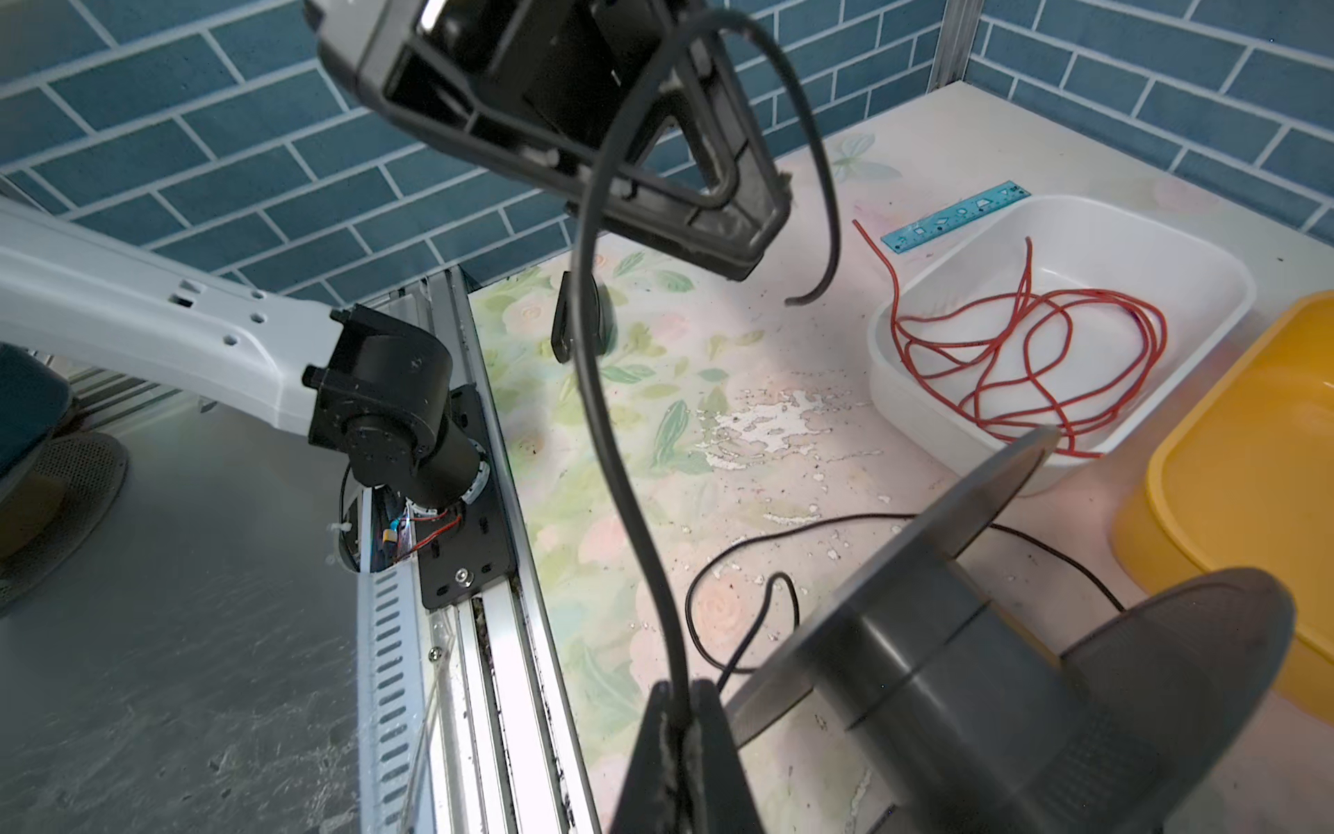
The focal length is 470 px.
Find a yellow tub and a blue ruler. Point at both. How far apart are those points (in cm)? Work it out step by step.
Yellow tub: pixel (1234, 502), depth ≈ 30.1 cm
Blue ruler: pixel (933, 230), depth ≈ 48.7 cm
Gap in the image plane ≈ 25.6 cm
Depth gap = 48.7 − 30.1 = 18.6 cm
Distance = √(gap in the image plane² + depth gap²) = √(25.6² + 18.6²) = 31.6 cm
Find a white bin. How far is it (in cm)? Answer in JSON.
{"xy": [1100, 247], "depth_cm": 38.9}
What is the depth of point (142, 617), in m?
0.389
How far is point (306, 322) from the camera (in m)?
0.272
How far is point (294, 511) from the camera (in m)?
0.422
